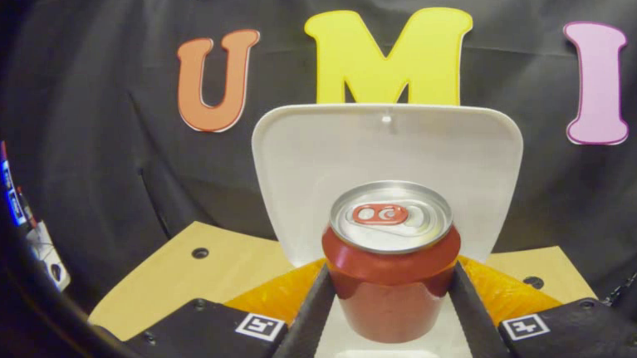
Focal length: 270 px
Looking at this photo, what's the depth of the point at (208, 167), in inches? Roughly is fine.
Close to 29 in.
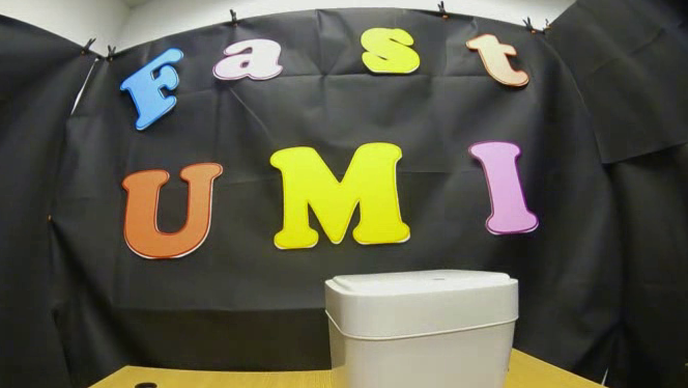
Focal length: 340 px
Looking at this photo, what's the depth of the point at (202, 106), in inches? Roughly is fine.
Close to 35 in.
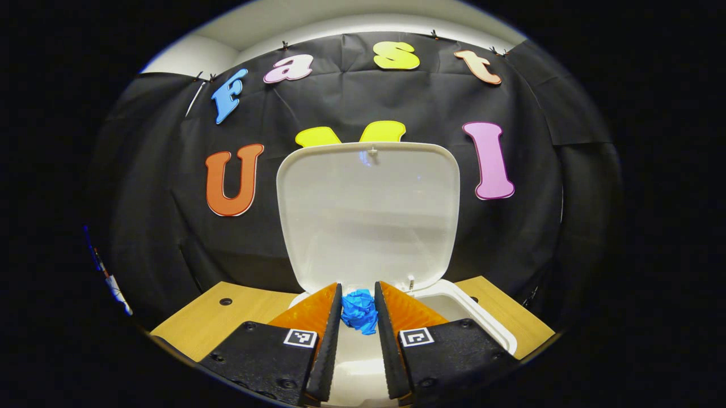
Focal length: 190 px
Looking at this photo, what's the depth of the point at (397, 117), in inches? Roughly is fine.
Close to 19 in.
